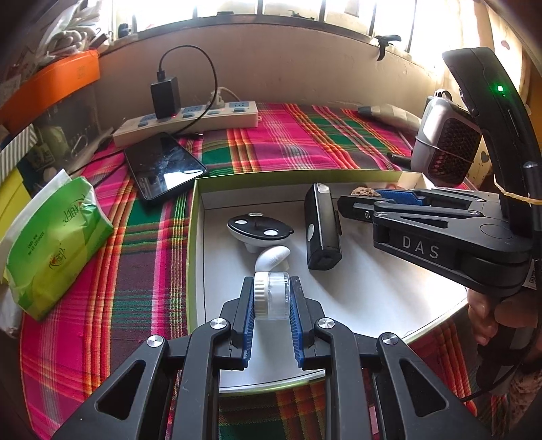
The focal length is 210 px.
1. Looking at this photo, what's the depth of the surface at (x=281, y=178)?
16.9 cm
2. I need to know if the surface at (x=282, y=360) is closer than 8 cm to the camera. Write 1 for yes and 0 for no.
0
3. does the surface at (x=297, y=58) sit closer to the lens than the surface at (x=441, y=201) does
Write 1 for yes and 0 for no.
0
